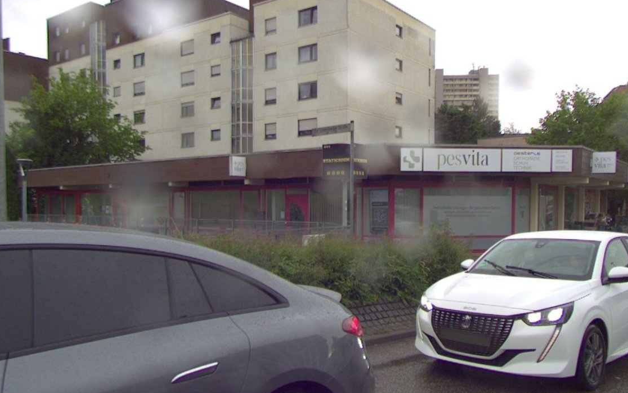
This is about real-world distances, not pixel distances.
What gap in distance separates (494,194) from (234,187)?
1165 centimetres

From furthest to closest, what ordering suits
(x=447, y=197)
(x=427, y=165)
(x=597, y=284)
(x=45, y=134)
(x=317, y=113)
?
(x=317, y=113)
(x=45, y=134)
(x=447, y=197)
(x=427, y=165)
(x=597, y=284)

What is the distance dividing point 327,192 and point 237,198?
5.15m

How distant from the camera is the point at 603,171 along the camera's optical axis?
25.0m

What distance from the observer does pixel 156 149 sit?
175 feet

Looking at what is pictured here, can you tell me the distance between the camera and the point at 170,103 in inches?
2053

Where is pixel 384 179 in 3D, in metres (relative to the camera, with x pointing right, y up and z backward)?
(2.69, 0.61, -21.88)

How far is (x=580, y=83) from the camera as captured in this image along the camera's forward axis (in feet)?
152

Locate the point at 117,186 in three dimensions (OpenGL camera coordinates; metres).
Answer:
(-10.99, 0.56, -30.71)

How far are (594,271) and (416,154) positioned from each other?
1489 cm

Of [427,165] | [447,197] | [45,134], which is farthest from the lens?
[45,134]

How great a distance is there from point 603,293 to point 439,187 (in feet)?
55.4

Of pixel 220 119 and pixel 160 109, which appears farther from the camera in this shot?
pixel 160 109

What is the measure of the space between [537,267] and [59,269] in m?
5.10

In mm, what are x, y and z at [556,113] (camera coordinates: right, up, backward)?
(18695, 6166, -44783)

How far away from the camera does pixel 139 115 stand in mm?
45307

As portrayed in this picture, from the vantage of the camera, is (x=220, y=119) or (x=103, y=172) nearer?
(x=103, y=172)

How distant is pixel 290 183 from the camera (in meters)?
24.5

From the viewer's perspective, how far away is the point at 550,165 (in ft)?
70.2

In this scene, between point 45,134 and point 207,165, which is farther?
point 45,134

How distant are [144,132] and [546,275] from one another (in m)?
52.6

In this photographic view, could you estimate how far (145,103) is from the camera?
5430 centimetres

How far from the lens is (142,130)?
47.8 metres
